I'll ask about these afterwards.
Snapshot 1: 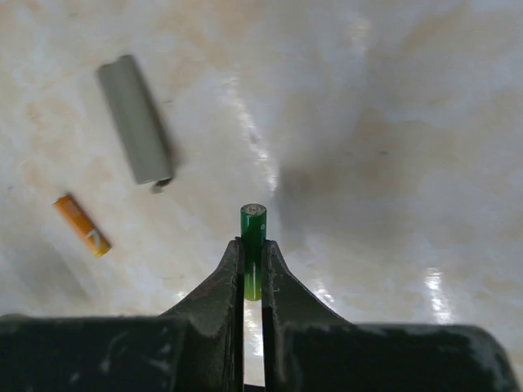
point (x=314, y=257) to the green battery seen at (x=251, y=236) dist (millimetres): 40
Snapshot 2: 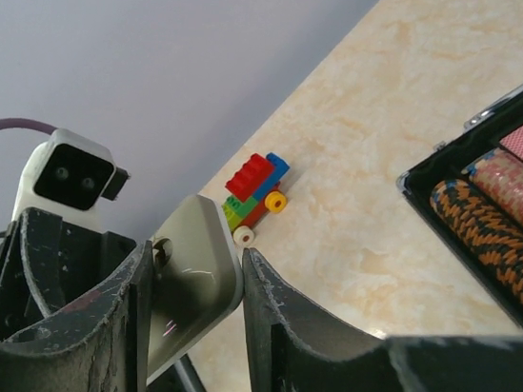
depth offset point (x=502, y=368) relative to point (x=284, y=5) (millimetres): -657
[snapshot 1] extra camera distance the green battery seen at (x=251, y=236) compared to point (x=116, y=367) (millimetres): 107
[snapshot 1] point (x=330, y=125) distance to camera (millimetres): 131
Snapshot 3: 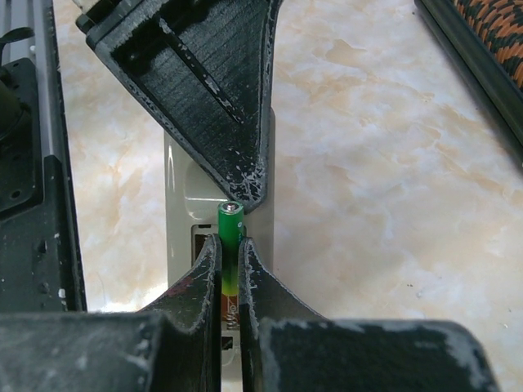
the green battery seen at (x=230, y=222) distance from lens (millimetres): 134
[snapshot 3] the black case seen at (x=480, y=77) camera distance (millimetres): 236
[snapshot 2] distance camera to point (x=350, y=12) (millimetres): 765
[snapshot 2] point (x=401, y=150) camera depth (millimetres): 525
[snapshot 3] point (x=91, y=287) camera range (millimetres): 215
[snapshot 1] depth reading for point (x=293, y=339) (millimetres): 36
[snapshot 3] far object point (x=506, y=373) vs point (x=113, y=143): point (x=113, y=143)
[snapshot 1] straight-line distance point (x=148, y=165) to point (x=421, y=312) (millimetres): 141
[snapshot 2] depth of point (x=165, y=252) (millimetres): 144
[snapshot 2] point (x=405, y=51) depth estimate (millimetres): 617
